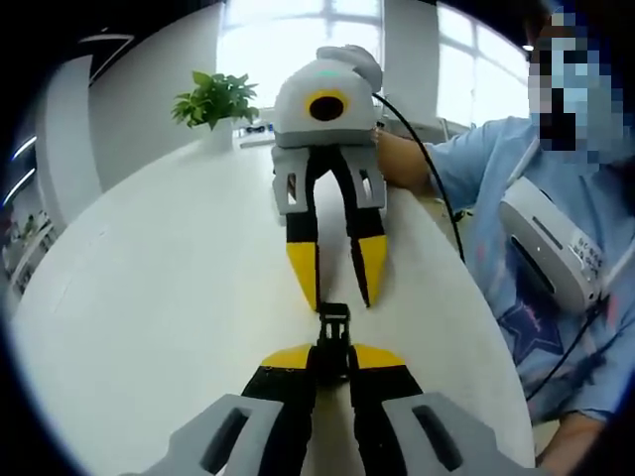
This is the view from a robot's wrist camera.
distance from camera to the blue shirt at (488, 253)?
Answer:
19.0 cm.
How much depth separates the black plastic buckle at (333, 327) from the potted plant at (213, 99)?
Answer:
39.4 cm.
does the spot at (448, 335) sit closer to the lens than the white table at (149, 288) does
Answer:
Yes.
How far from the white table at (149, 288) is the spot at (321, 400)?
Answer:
18.7 cm.
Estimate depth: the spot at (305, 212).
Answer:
13.4 cm.
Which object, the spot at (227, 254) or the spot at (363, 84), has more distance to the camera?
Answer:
The spot at (227, 254).
